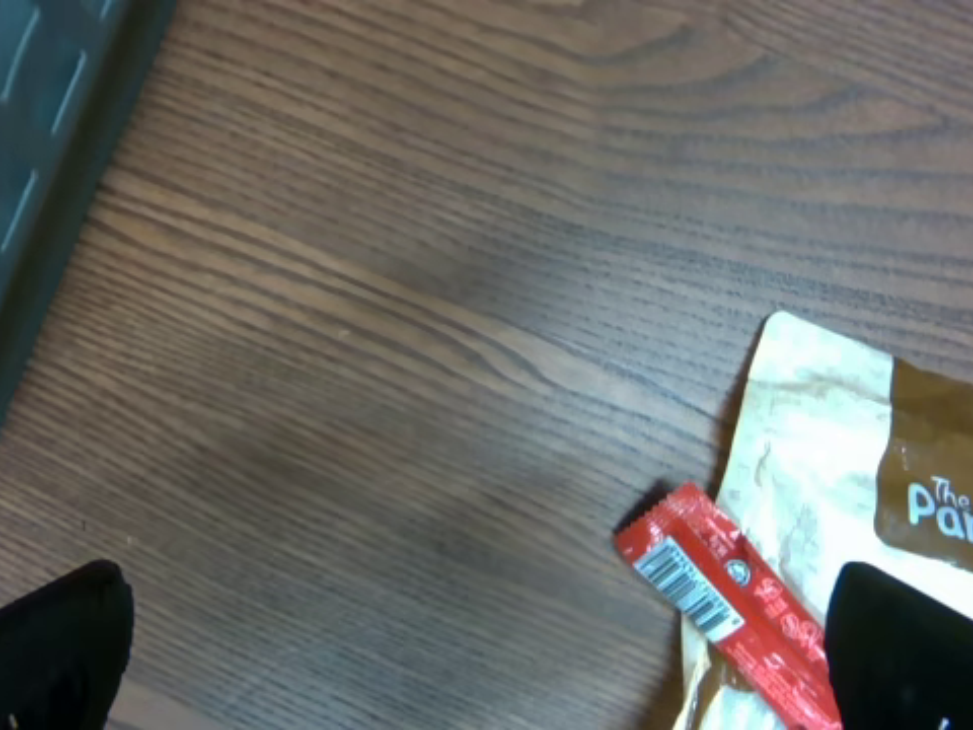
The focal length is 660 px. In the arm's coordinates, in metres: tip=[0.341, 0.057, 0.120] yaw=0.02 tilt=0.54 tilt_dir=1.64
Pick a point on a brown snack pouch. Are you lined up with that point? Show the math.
Brown snack pouch: at (903, 469)
Spot straight below the gripper: (478, 498)
Gap right in the image ≈ 0.130 m
Gap up in the image ≈ 0.012 m
Image right, in the arm's axes = (cos(yaw), sin(yaw)) = (cos(0.02), sin(0.02)) = (1.000, 0.020)
Image up, in the arm's axes = (-sin(yaw), cos(yaw)) = (-0.020, 1.000)
Move = gap right × image right + gap up × image up = 0.130 × (1.000, 0.020) + 0.012 × (-0.020, 1.000) = (0.130, 0.015) m
New position = tip + move = (0.341, 0.057) + (0.130, 0.015) = (0.471, 0.072) m
Distance to move = √(0.130² + 0.015²) = 0.131 m
Lined up (within 0.02 m)? 0.131 ≥ 0.02, so no
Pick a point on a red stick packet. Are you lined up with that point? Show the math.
Red stick packet: at (686, 548)
Spot straight below the gripper: (478, 498)
Gap right in the image ≈ 0.066 m
Gap up in the image ≈ -0.013 m
Image right, in the arm's axes = (cos(yaw), sin(yaw)) = (cos(0.02), sin(0.02)) = (1.000, 0.020)
Image up, in the arm's axes = (-sin(yaw), cos(yaw)) = (-0.020, 1.000)
Move = gap right × image right + gap up × image up = 0.066 × (1.000, 0.020) + (-0.013) × (-0.020, 1.000) = (0.066, -0.012) m
New position = tip + move = (0.341, 0.057) + (0.066, -0.012) = (0.407, 0.045) m
Distance to move = √(0.066² + (-0.012)²) = 0.067 m
Lined up (within 0.02 m)? 0.067 ≥ 0.02, so no
